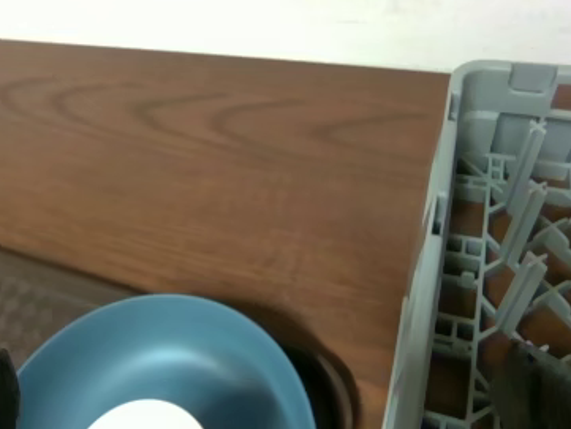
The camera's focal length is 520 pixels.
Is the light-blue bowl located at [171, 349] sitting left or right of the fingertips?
Looks like left.
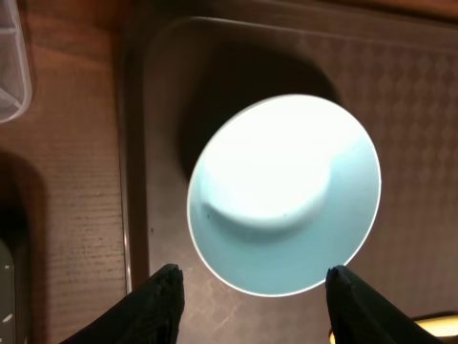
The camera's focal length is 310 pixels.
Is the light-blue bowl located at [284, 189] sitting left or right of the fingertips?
Looks like right.
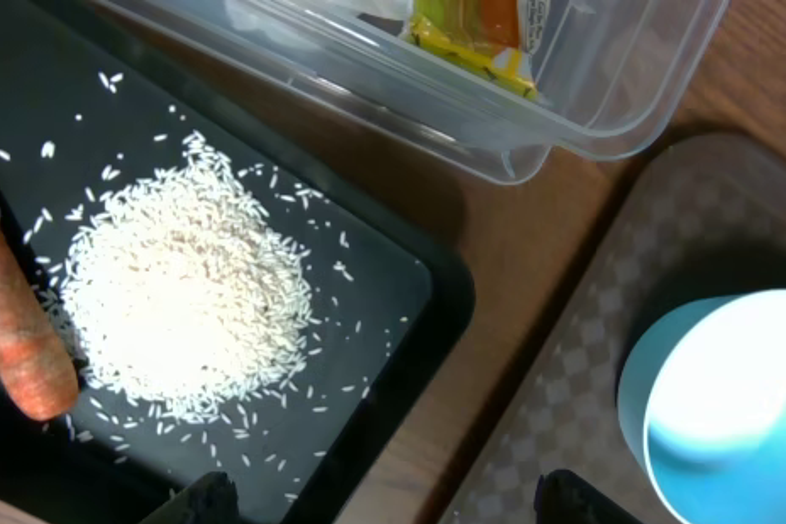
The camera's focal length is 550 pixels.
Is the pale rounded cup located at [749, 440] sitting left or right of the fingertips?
Looks like right.
